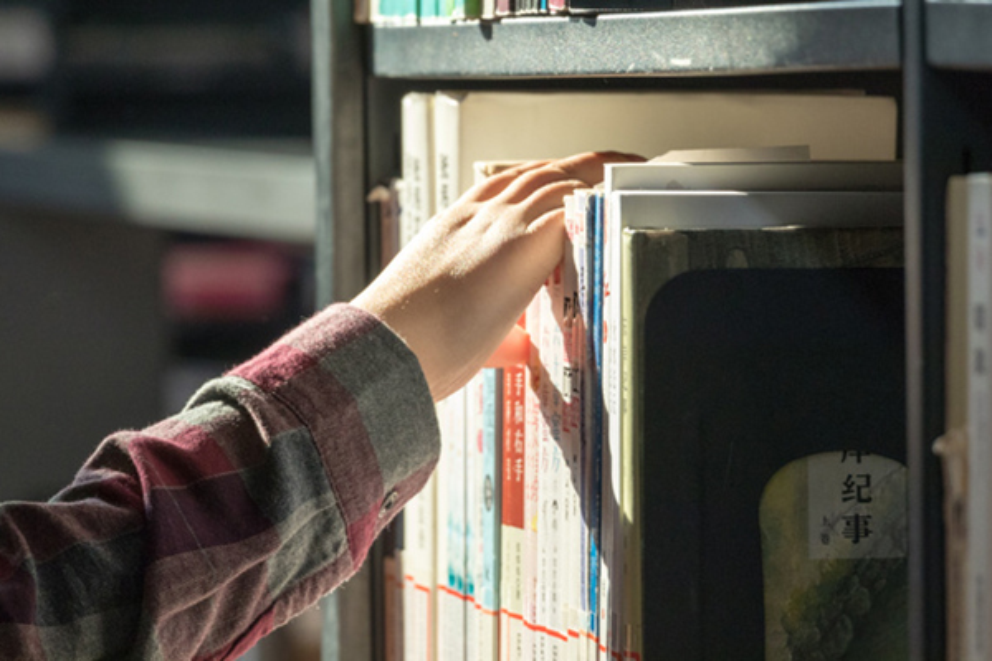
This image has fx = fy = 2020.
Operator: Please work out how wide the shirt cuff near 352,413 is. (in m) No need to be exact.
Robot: 0.08
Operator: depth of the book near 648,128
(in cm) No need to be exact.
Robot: 92
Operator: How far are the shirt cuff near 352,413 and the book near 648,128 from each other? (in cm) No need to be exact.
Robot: 21
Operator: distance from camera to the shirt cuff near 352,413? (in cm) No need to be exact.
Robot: 80
